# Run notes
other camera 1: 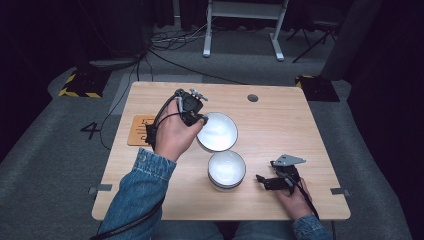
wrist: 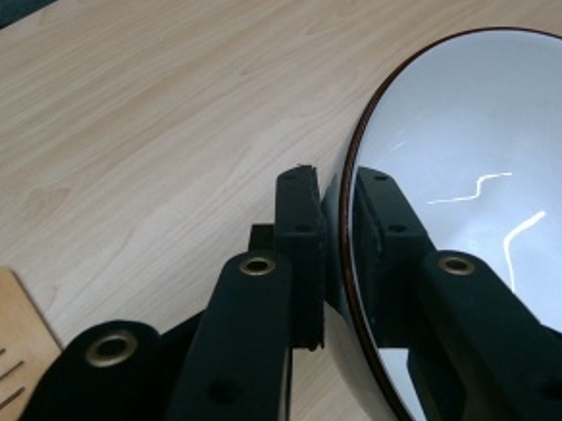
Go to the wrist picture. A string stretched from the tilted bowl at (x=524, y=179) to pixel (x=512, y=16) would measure twelve inches.
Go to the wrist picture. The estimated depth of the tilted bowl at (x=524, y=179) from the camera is seven inches.
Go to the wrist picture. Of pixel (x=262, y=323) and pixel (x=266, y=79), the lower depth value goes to pixel (x=262, y=323).
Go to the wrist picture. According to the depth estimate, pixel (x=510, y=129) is six inches from the camera.
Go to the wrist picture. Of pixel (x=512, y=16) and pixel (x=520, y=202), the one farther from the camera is pixel (x=512, y=16).
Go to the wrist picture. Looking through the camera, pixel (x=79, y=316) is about twelve inches away.
